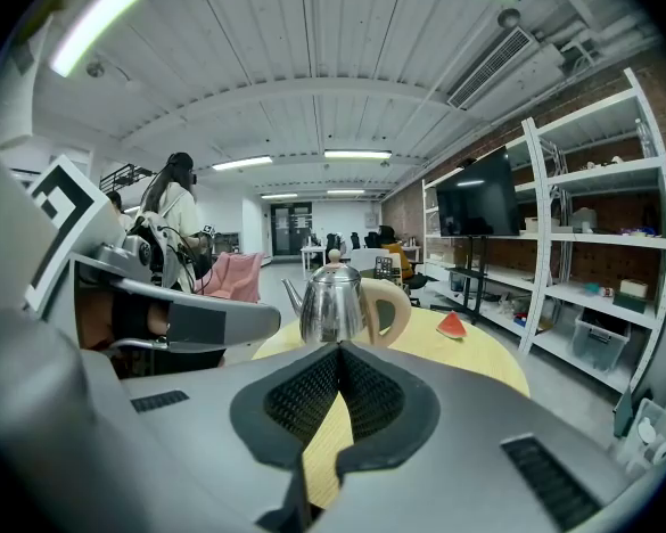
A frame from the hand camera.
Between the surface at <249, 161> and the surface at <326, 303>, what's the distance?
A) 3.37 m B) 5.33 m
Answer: A) 3.37 m
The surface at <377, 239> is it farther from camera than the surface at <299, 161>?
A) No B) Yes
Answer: A) No
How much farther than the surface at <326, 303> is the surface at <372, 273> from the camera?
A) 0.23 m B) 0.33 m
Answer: A) 0.23 m
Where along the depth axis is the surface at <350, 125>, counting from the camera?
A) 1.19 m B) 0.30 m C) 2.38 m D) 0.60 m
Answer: C) 2.38 m
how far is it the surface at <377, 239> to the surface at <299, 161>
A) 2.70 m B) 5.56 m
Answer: A) 2.70 m
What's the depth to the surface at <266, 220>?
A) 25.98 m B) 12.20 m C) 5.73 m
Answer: C) 5.73 m
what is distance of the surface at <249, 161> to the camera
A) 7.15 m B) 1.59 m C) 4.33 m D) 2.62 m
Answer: D) 2.62 m
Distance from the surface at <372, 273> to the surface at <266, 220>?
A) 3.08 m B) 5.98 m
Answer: B) 5.98 m
